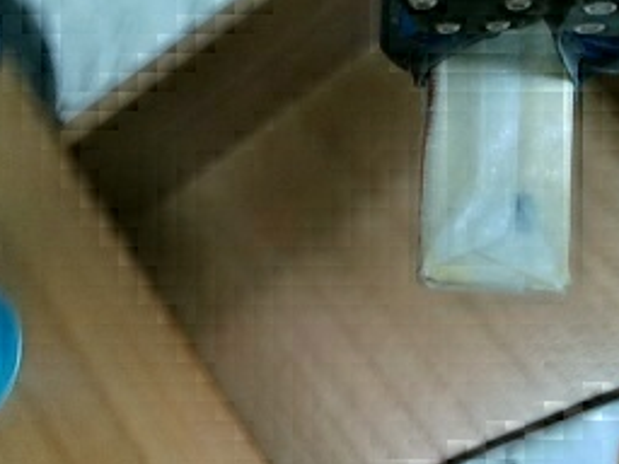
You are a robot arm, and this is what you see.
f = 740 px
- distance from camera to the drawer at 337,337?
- 0.320 meters.
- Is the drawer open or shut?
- The drawer is open.
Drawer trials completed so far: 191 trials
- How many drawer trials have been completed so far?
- So far, 191 trials have been completed.
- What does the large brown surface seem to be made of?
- It seems to be made of wood or a wood-look material.
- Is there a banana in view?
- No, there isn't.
